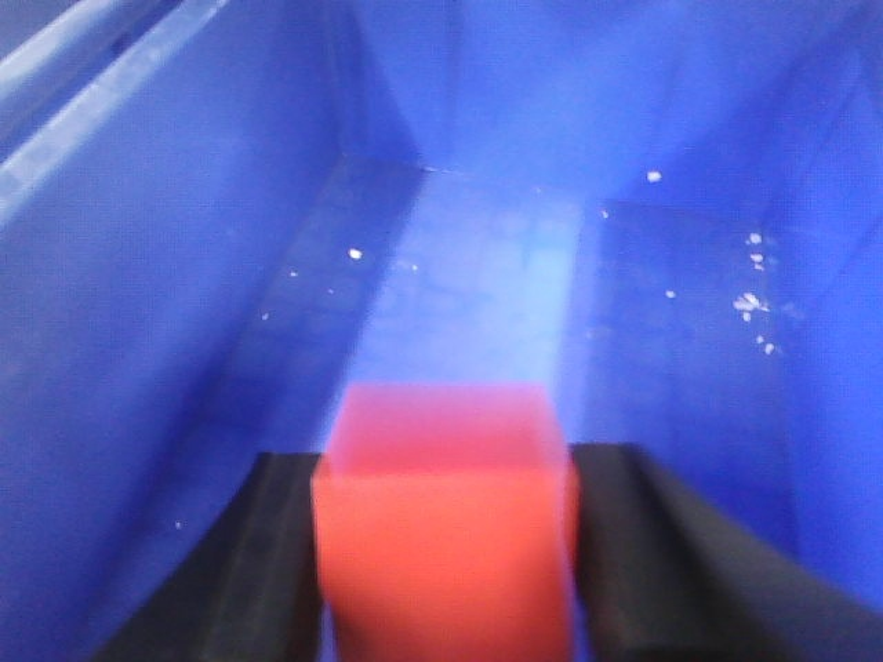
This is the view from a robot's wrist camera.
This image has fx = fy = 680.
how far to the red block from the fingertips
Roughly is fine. About 3 cm
